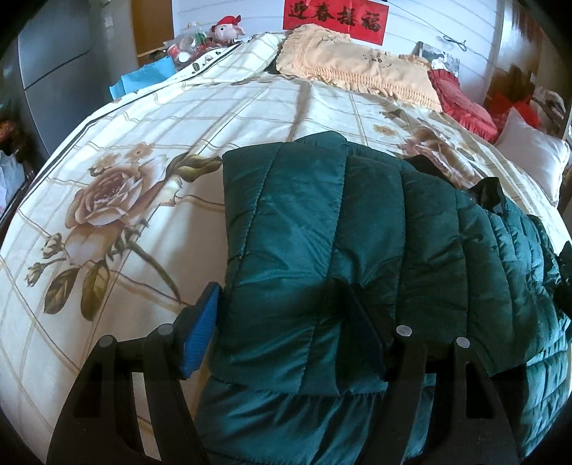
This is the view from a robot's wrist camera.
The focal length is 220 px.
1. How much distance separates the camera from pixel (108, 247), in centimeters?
16.4 cm
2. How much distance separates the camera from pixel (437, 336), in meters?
0.084 m
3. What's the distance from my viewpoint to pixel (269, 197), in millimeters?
124 mm
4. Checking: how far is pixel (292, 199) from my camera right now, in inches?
4.9 in
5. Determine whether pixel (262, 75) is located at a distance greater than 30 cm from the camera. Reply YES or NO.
YES
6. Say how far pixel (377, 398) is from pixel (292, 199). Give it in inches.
4.7 in
